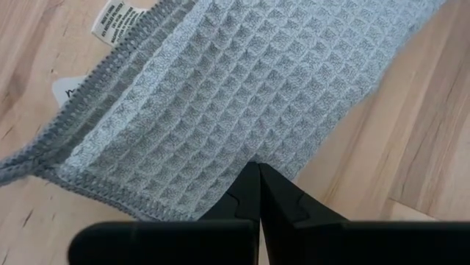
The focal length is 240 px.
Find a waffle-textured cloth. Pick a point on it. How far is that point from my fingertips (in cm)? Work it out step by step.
Where the fingertips would meet: pixel (259, 176), depth ≈ 11.0 cm
Waffle-textured cloth: pixel (230, 81), depth ≈ 10.2 cm
Forward = object depth - fingertip depth = 10.2 - 11.0 = -0.8 cm
Right of the fingertips ≈ -1.3 cm
Down from the fingertips ≈ -4.2 cm
Total distance = √(forward² + right² + down²) = √((-0.8)² + (-1.3)² + (-4.2)²) = 4.5 cm
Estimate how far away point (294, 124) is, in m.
0.106
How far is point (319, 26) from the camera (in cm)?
10.7
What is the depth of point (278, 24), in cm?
10.4
